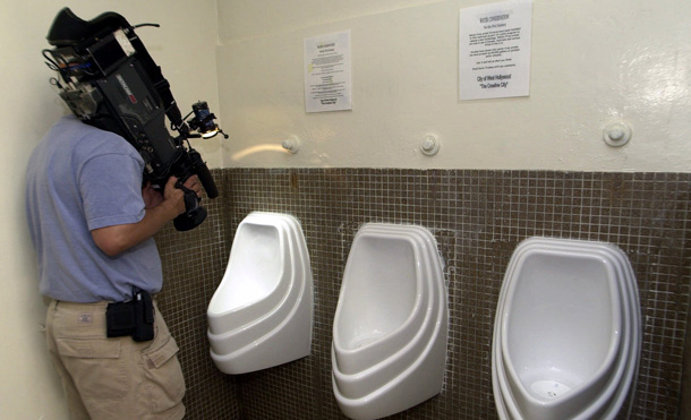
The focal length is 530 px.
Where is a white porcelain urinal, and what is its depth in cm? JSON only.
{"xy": [263, 297], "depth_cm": 174.7}
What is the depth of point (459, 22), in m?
1.496
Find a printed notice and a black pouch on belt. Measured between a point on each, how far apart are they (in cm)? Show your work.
Printed notice: at (327, 73), depth ≈ 174.9 cm
Black pouch on belt: at (131, 317), depth ≈ 141.4 cm
Offset in the image plane ≈ 90.6 cm
Depth offset = 174.9 − 141.4 = 33.5 cm
Total distance = √(offset in the image plane² + depth offset²) = √(90.6² + 33.5²) = 96.6 cm
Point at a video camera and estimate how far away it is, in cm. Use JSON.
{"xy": [129, 101], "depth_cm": 143.8}
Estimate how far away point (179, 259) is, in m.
1.911
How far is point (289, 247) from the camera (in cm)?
182.2
